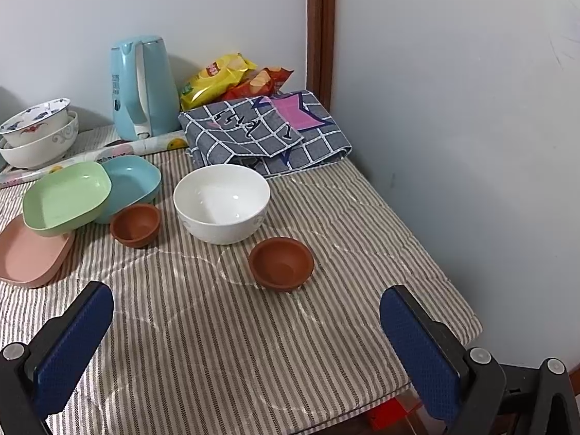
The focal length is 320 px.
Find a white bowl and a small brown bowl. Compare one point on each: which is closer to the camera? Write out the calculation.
White bowl: pixel (221, 203), depth ~ 43.8 cm
Small brown bowl: pixel (281, 263), depth ~ 36.9 cm
Compare the depths: 36.9 < 43.8
Closer to the camera: small brown bowl
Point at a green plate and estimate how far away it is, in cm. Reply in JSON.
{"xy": [66, 198], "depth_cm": 43.6}
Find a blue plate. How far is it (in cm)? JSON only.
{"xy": [135, 179], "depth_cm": 51.2}
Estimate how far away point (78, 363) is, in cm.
7.7
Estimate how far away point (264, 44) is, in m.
0.724
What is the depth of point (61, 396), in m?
0.064
